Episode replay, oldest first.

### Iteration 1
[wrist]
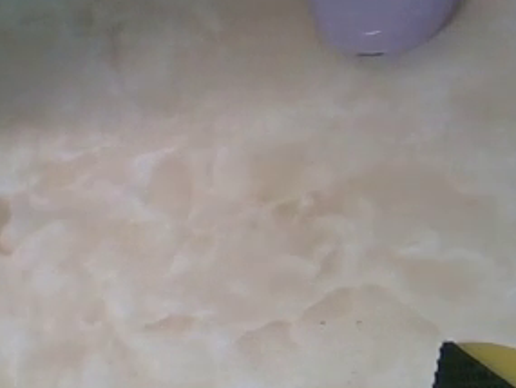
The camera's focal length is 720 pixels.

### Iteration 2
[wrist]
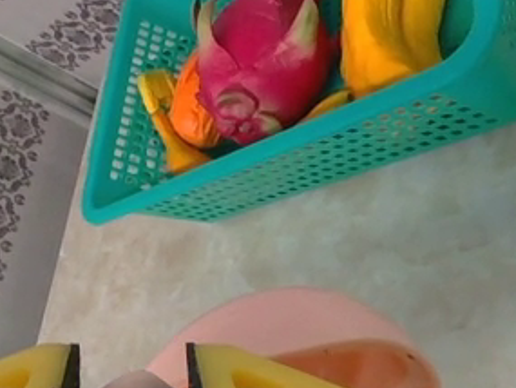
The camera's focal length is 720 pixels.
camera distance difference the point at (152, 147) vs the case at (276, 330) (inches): 20
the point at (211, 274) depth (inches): 23
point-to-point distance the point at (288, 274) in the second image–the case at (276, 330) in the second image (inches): 16
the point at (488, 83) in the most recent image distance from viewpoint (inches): 15
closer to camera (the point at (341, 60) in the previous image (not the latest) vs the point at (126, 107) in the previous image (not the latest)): point at (341, 60) in the previous image (not the latest)
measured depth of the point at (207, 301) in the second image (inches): 23
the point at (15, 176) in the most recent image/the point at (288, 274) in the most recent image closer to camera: point at (288, 274) in the most recent image
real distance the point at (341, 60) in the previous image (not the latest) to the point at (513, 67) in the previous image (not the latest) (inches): 2
